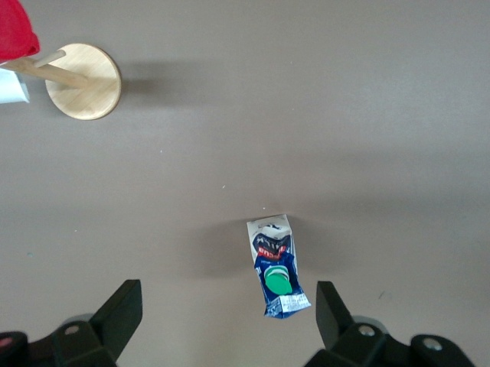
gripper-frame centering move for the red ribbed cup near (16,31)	7 inches to the left; 7 inches up
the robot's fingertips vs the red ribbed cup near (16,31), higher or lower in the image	lower
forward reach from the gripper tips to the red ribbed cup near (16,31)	4 inches
